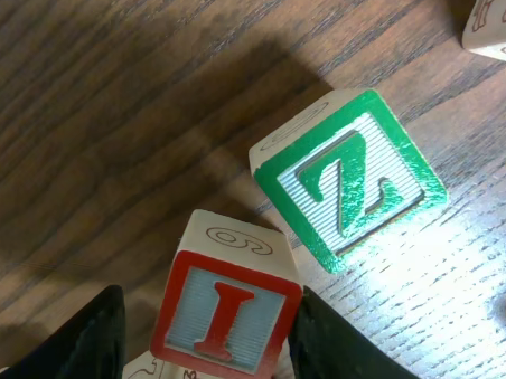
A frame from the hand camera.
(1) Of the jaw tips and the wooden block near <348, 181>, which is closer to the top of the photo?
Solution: The wooden block near <348, 181> is nearer the top of the photo than the jaw tips.
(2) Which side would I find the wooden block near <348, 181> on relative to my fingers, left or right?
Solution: Right, that's it.
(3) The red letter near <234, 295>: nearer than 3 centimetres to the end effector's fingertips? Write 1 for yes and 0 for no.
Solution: 1
